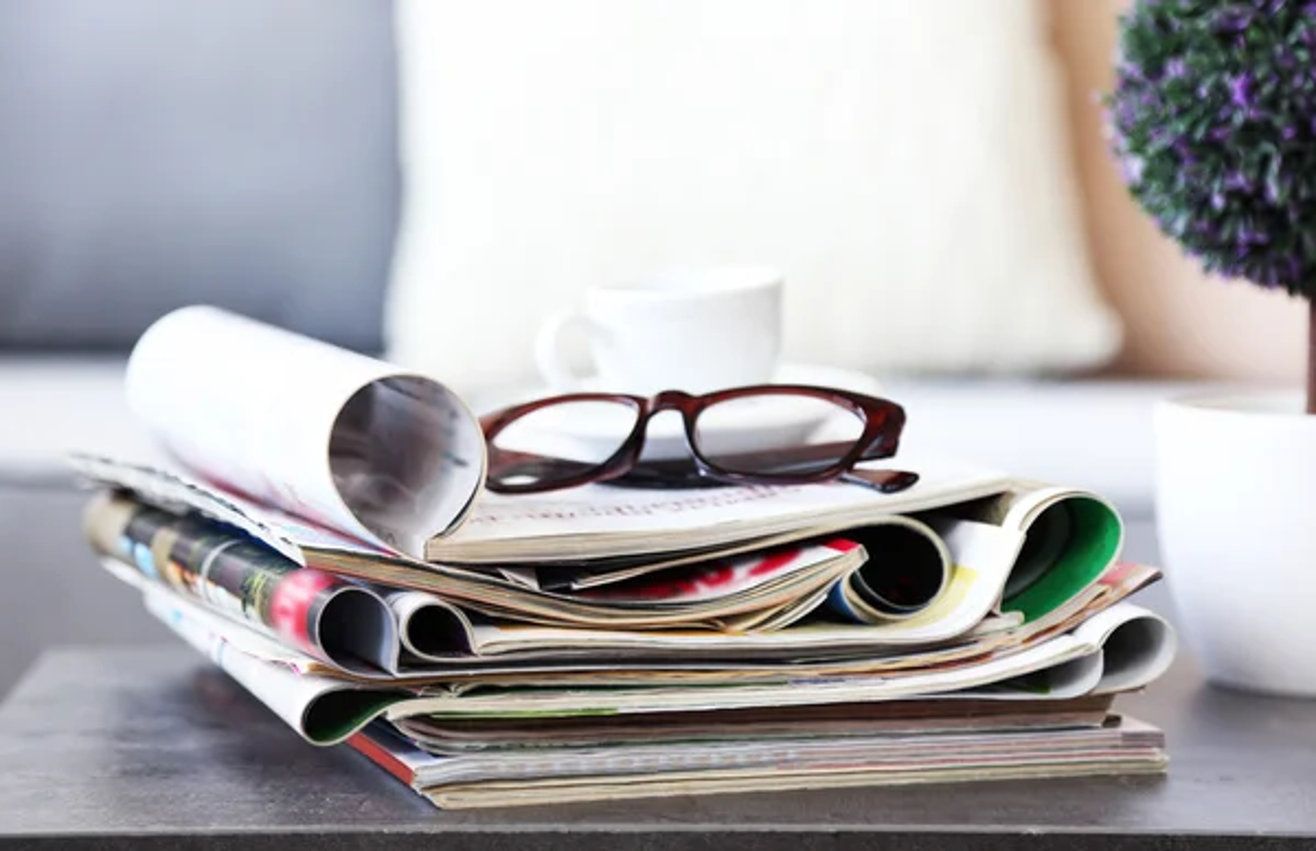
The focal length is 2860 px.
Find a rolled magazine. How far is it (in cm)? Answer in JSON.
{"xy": [308, 426], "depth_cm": 91.2}
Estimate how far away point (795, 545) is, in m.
0.957
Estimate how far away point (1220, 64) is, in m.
1.080
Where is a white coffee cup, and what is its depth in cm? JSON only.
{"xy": [672, 332], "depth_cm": 107.5}
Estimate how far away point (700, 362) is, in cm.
107.7
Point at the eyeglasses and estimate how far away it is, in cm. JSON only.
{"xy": [700, 441], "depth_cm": 103.2}
